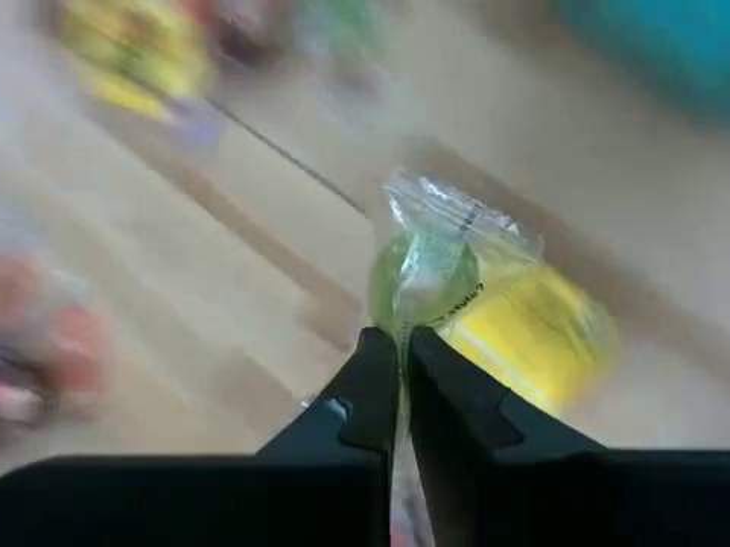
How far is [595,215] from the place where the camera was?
0.192 meters

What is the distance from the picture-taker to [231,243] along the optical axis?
23.7 cm

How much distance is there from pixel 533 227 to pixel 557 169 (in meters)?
0.024

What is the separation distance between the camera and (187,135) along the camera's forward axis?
0.241 metres

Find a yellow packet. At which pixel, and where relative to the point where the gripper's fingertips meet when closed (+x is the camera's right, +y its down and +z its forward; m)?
(533,328), offset (0.056, 0.004, 0.085)

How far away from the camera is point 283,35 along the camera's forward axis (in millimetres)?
224

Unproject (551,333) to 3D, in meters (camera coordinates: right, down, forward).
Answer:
(0.072, 0.023, 0.193)

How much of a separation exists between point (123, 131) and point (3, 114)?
8.3 centimetres

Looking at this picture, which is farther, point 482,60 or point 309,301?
point 309,301

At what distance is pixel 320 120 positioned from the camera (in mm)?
221

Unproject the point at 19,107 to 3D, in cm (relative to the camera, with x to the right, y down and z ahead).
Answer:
(-19.1, -9.2, 27.1)

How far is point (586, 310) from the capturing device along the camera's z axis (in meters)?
0.191

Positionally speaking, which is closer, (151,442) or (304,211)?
(304,211)

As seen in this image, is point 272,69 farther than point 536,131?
Yes

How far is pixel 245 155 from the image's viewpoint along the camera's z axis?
23.3 cm

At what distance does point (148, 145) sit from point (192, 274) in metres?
0.069

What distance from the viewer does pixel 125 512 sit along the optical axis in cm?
3.5

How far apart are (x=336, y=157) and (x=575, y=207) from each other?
0.333ft

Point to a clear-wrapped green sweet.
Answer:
(423,277)
